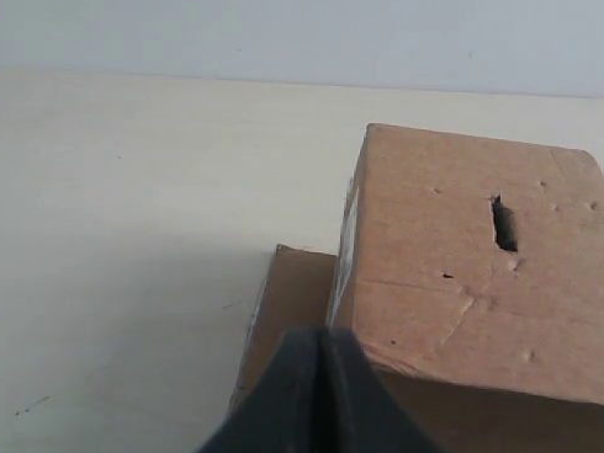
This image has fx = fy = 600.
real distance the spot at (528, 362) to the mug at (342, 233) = Not found
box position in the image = (518, 312)
